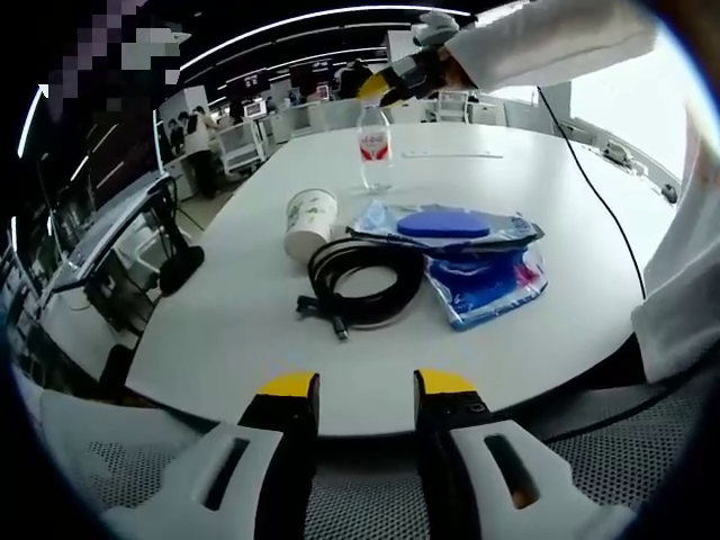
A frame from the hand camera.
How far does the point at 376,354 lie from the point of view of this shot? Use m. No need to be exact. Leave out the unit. 0.19
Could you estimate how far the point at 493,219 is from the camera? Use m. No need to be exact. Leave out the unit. 0.26
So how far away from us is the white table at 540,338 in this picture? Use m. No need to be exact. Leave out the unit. 0.17
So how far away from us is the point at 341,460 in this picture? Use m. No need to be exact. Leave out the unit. 0.13
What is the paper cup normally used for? Holding drinks.
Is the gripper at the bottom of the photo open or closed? It is open.
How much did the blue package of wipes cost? The photo can't tell us that.
